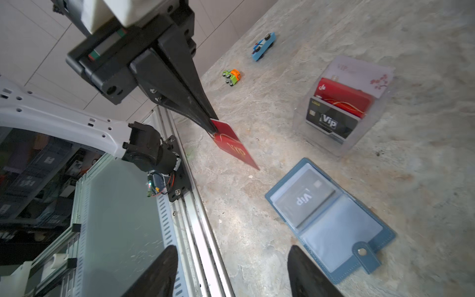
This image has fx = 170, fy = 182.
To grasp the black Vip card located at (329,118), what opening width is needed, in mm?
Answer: 49 mm
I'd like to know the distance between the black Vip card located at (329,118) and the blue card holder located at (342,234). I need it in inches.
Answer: 6.8 in
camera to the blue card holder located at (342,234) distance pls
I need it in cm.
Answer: 24.5 cm
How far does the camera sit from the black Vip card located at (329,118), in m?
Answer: 0.284 m
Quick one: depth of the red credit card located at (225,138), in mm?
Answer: 159 mm
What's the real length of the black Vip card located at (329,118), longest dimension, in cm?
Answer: 8.1 cm
